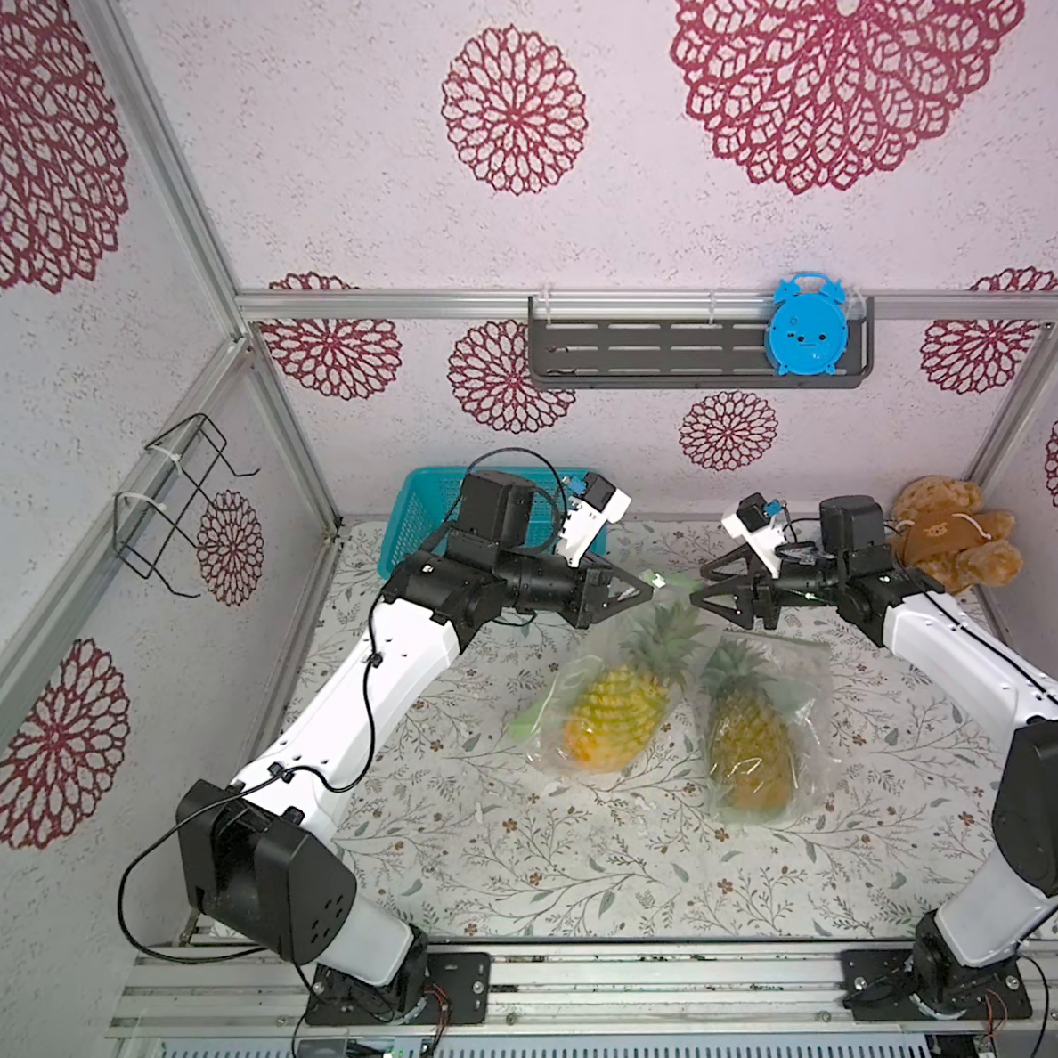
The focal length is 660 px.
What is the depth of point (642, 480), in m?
1.225
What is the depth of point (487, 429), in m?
1.133
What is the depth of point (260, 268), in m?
0.918
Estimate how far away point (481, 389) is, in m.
1.076
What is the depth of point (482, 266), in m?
0.921
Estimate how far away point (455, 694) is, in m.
1.008
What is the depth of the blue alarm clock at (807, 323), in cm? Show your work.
Endpoints: (768, 323), (846, 323)
True size ~ 10.5 cm
Size in the image = 846 - 768 = 78 px
Distance = focal length * true size / size in the image = 660 * 10.5 / 78 = 88.8 cm
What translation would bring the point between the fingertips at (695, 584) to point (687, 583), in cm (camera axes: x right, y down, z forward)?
-1.2, -0.1, -2.1
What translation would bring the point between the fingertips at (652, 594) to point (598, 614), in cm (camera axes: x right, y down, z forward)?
-5.6, 1.9, -4.4
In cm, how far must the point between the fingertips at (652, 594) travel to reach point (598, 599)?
9.4
